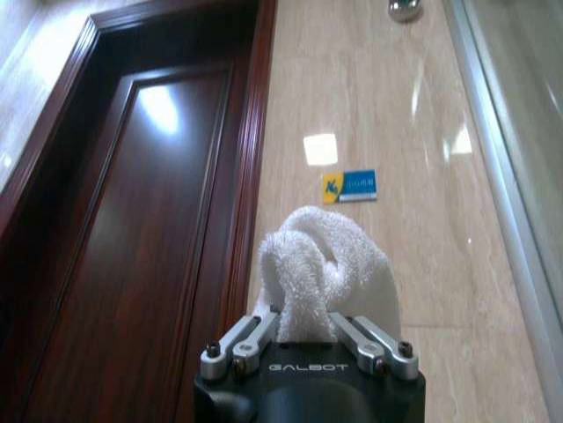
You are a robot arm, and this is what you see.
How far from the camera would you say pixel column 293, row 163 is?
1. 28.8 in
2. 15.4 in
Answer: 1
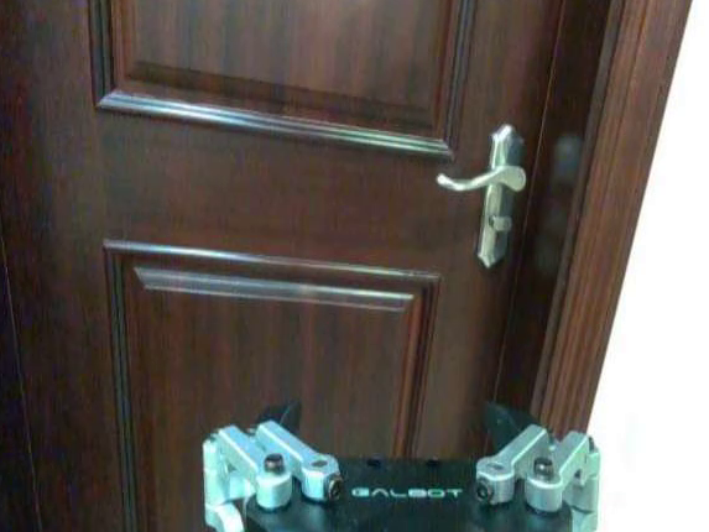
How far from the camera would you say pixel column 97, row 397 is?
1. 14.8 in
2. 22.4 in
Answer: 2
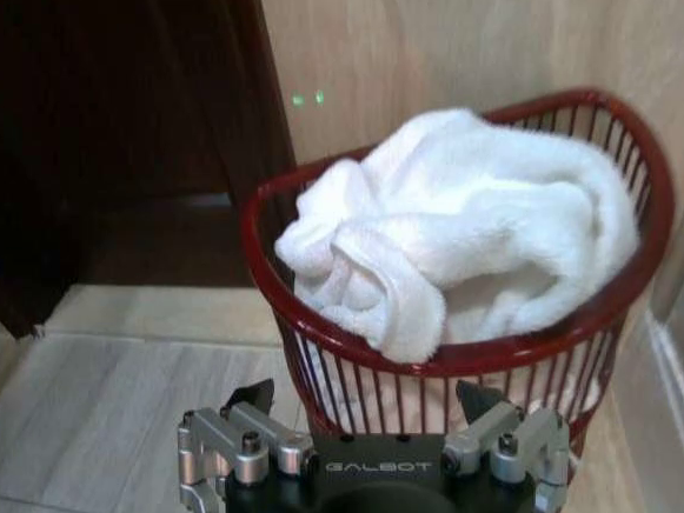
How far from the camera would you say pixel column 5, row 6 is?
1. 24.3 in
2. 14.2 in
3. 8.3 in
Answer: 1
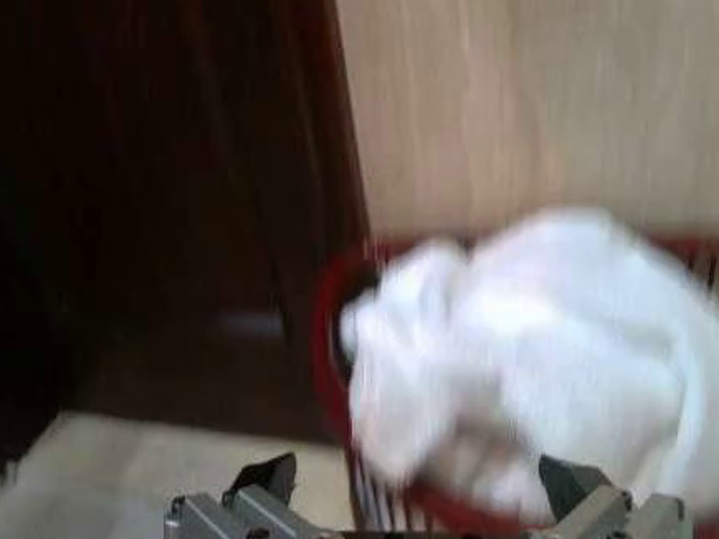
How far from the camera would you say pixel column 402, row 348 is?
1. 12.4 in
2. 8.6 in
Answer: 1
